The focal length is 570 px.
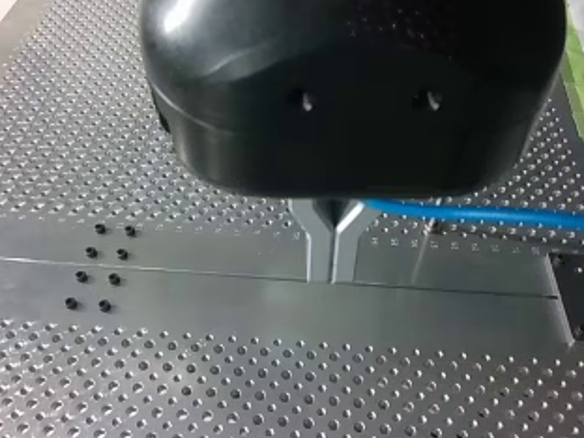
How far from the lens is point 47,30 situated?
82.2cm

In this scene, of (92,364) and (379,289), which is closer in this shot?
(92,364)

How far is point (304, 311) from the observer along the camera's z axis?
0.514 metres

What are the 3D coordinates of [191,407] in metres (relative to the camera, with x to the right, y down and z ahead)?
(-0.080, 0.150, 0.450)

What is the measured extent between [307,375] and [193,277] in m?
0.145

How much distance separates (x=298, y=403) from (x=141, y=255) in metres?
0.213

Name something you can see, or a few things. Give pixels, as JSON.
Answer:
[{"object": "blue cable", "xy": [525, 218]}]

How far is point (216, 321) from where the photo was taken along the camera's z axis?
505 mm

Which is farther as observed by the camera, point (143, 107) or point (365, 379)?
point (143, 107)

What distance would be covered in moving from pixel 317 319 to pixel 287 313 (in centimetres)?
2.8

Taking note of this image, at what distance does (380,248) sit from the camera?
0.569 m

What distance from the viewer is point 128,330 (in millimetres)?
496

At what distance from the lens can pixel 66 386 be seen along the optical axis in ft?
1.521

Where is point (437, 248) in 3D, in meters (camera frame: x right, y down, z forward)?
(0.146, 0.029, 0.570)

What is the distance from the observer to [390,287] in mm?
537

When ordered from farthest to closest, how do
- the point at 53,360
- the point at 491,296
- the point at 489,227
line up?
the point at 489,227
the point at 491,296
the point at 53,360

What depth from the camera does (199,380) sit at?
46.8 cm

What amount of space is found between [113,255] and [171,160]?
0.146m
